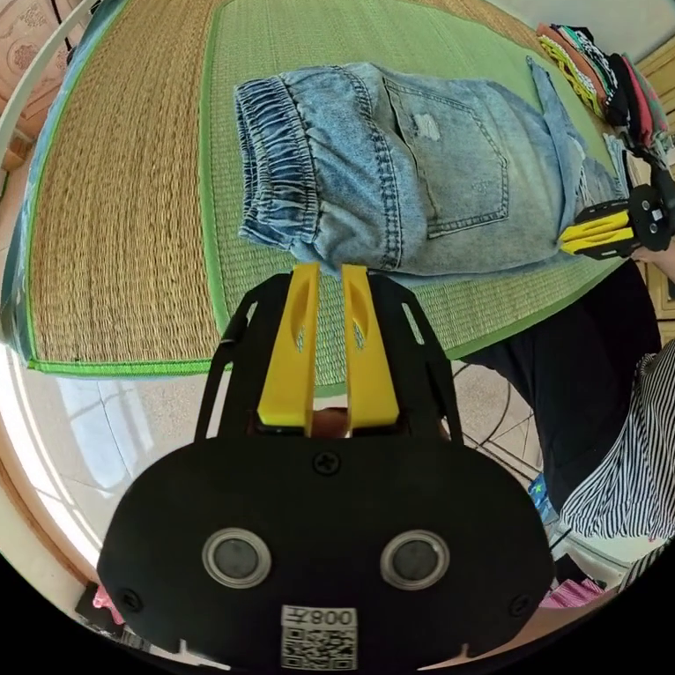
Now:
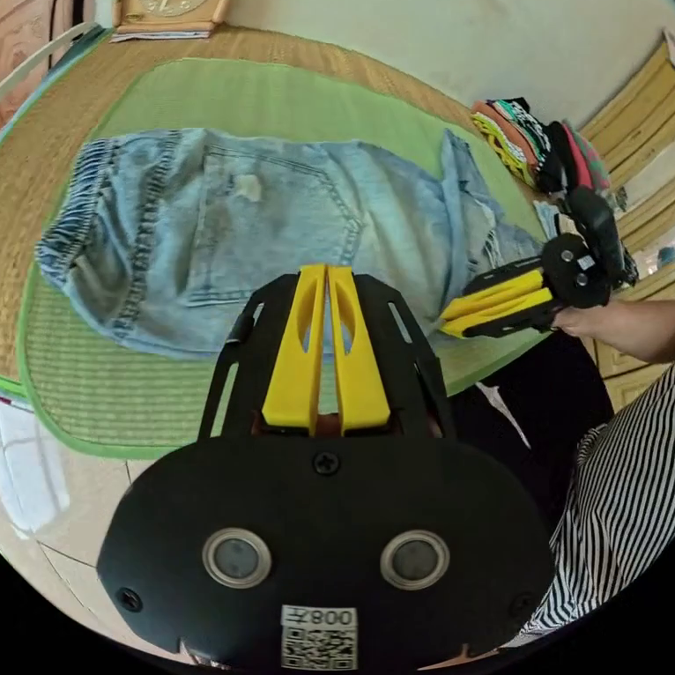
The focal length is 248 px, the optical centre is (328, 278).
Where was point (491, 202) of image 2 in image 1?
[577, 136]
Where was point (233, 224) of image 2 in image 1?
[429, 161]
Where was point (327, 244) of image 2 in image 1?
[490, 178]
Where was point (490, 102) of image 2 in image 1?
[555, 27]
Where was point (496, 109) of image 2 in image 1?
[563, 36]
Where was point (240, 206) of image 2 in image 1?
[428, 145]
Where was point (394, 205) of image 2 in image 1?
[524, 142]
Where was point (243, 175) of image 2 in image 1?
[420, 115]
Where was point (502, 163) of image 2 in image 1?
[575, 92]
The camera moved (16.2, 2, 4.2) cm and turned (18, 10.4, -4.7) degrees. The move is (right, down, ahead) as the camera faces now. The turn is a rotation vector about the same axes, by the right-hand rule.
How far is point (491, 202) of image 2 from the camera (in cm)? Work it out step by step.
Same point in image 1: (577, 136)
Lens distortion: too large to triangulate
Estimated depth: about 46.9 cm
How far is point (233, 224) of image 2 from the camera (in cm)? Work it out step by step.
Same point in image 1: (429, 161)
Lens distortion: too large to triangulate
Estimated depth: about 23.8 cm
